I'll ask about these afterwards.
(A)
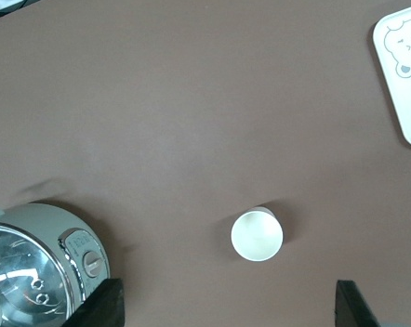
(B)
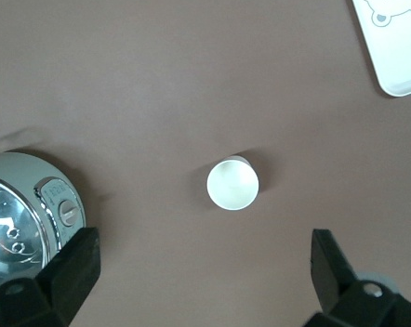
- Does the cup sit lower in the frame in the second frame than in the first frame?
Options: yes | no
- no
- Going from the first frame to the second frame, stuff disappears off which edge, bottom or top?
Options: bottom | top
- top
